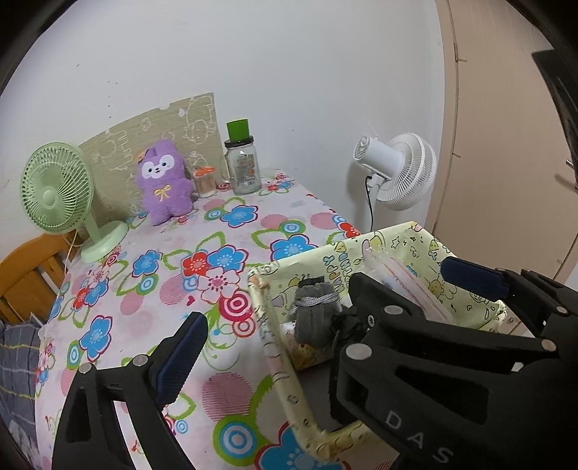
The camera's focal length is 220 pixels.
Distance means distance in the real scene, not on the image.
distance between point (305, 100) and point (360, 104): 22.4 centimeters
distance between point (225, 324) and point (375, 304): 22.0 centimeters
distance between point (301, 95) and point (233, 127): 28.4 centimeters
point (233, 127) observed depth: 44.3 centimeters
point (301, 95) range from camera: 56.6 centimeters
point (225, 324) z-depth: 26.2 centimeters
